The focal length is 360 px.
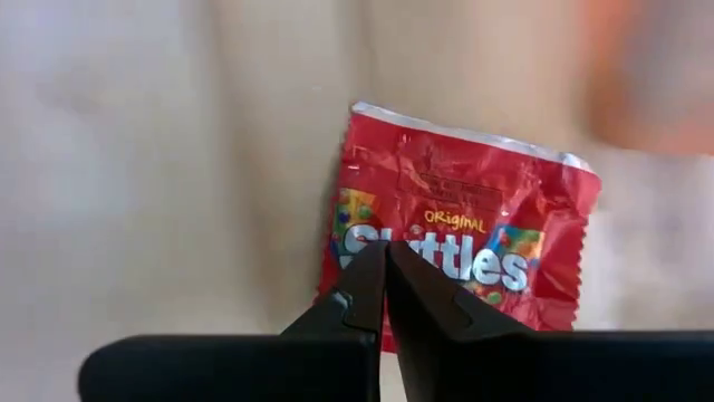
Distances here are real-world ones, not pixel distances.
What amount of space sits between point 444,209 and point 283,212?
0.05m

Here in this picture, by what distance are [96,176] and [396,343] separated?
0.09 m

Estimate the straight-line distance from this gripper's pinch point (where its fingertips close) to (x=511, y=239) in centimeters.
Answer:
3.9

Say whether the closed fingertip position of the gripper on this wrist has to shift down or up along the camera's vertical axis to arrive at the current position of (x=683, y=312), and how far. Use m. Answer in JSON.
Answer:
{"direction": "down", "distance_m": 0.028}

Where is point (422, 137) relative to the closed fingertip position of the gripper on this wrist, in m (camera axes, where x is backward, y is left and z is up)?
(0.000, -0.010, 0.037)

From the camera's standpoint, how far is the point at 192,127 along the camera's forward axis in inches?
3.85

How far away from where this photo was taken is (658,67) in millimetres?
133

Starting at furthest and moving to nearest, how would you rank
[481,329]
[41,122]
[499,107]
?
[499,107] > [41,122] > [481,329]

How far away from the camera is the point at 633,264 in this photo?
139 mm

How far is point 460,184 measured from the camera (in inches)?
4.32

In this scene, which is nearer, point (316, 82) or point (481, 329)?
point (481, 329)

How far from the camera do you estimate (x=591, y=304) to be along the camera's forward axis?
0.447ft

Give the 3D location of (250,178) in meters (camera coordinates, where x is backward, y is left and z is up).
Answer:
(-0.103, 0.030, 0.006)

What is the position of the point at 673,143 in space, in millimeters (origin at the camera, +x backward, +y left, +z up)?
(-136, -121, 21)

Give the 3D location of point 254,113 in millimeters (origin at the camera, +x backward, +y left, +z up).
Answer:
(-101, 28, 24)

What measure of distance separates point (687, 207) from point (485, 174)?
0.10 metres

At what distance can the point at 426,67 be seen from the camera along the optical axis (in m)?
0.11

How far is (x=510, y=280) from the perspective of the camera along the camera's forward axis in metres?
0.11

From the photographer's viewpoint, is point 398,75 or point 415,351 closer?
point 415,351

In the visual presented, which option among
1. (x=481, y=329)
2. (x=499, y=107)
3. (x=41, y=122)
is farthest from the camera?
(x=499, y=107)

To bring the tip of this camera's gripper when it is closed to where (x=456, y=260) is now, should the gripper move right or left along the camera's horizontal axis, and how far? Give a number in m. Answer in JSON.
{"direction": "right", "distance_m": 0.021}

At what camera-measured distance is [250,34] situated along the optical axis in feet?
0.33

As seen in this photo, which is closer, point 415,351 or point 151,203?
point 415,351

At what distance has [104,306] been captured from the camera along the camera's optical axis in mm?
96

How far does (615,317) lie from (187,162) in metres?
0.16

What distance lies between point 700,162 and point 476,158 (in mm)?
105

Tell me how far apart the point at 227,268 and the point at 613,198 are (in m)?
0.14
